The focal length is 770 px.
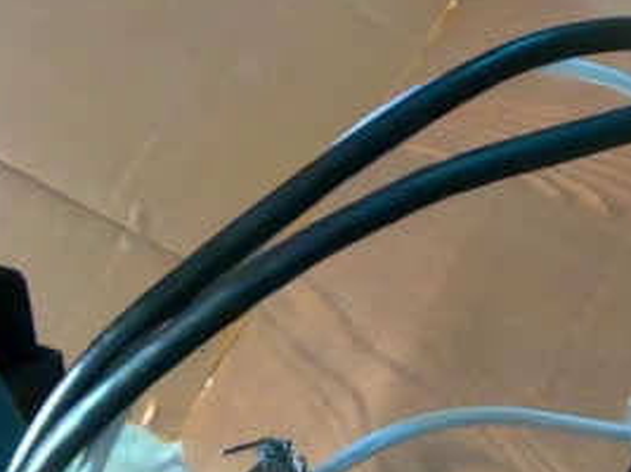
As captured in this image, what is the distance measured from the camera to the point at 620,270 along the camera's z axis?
0.484 m

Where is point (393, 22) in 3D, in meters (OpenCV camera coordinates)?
(0.103, -0.275, 0.985)

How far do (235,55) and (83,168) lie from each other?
0.711 ft

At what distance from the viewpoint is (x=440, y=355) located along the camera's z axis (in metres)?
0.612

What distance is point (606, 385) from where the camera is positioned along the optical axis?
17.51 inches

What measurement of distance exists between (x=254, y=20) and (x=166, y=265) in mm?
316

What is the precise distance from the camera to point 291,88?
38.30 inches

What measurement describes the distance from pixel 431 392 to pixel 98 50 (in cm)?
56.1

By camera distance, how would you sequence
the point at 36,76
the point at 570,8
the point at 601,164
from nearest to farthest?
the point at 601,164
the point at 570,8
the point at 36,76

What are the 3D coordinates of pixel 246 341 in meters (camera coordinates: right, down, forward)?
(-0.080, 0.132, 0.991)

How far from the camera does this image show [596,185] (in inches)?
21.66

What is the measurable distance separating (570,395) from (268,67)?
61.9 centimetres

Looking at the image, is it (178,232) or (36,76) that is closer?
(36,76)

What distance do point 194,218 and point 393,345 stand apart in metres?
0.386

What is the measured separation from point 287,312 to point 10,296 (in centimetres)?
75.6

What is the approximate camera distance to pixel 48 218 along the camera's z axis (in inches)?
37.00

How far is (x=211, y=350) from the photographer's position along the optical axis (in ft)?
3.351

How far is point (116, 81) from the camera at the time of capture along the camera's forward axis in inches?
36.34

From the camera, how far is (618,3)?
2.147ft

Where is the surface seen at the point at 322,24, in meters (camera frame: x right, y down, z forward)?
(0.013, -0.261, 0.963)

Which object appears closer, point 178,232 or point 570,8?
point 570,8

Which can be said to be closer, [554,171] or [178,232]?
[554,171]

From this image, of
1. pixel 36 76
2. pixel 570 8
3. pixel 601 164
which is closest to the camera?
pixel 601 164
